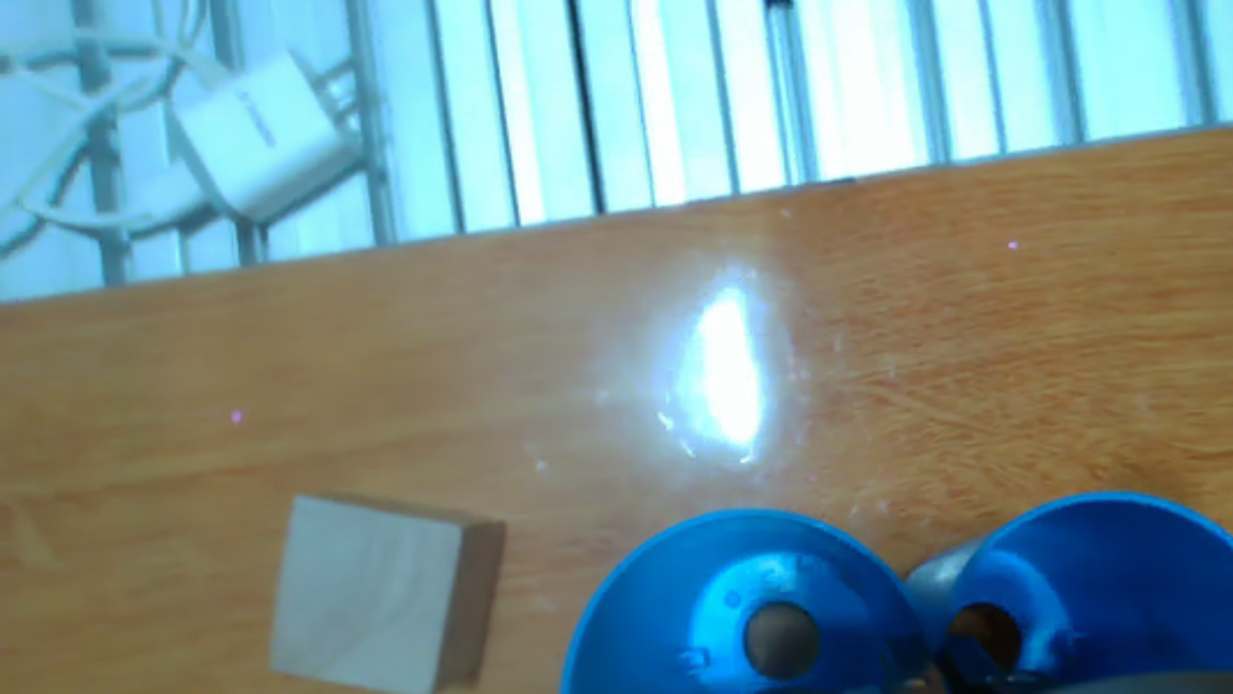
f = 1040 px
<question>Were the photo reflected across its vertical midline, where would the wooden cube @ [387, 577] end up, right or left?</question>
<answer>right</answer>
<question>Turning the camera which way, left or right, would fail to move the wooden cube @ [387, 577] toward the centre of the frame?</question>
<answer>right</answer>
